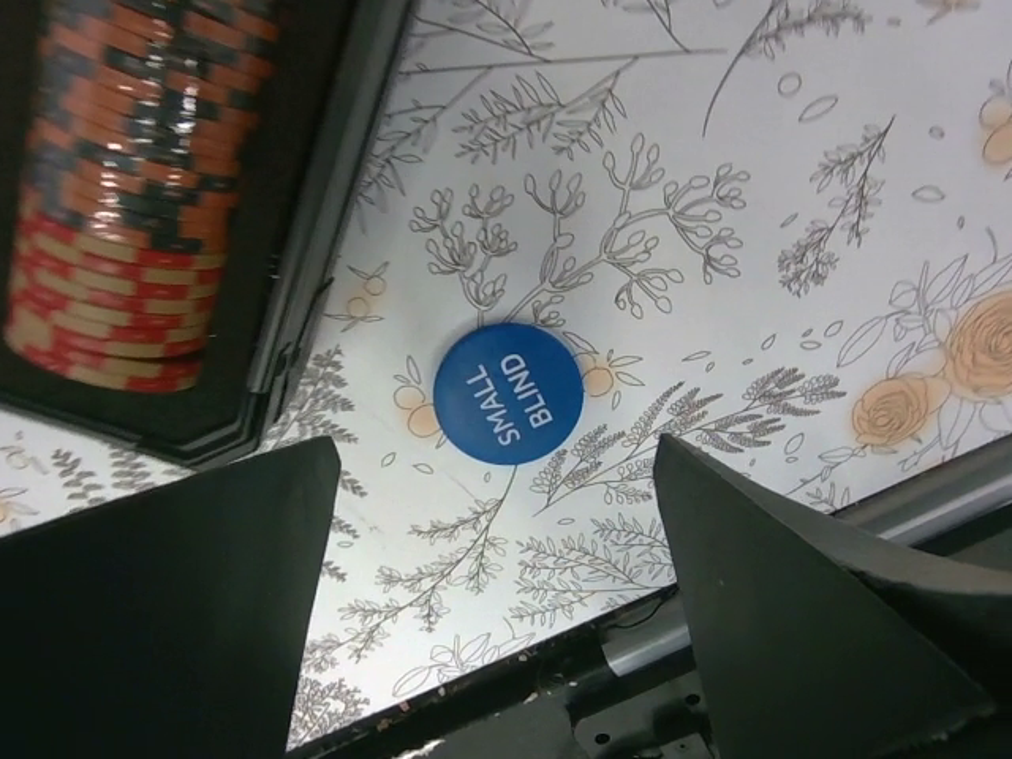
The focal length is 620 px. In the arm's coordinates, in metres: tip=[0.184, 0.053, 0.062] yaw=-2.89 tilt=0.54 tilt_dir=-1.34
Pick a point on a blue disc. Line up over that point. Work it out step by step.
Blue disc: pixel (508, 394)
Spot straight below the gripper: (492, 380)
Error right in the picture ≈ 0.005 m
Error up in the picture ≈ -0.004 m
Picture right, in the arm's axes = (cos(yaw), sin(yaw)) = (cos(-2.89), sin(-2.89)) = (-0.969, -0.249)
Picture up, in the arm's axes = (-sin(yaw), cos(yaw)) = (0.249, -0.969)
Move = error right * picture right + error up * picture up = 0.005 * (-0.969, -0.249) + (-0.004) * (0.249, -0.969) = (-0.006, 0.003) m
Target = tip + move = (0.184, 0.053) + (-0.006, 0.003) = (0.178, 0.056) m
Distance to move = sqrt((-0.006)^2 + 0.003^2) = 0.007 m
Lined up to begin with (within 0.02 m)? 0.007 < 0.02, so yes
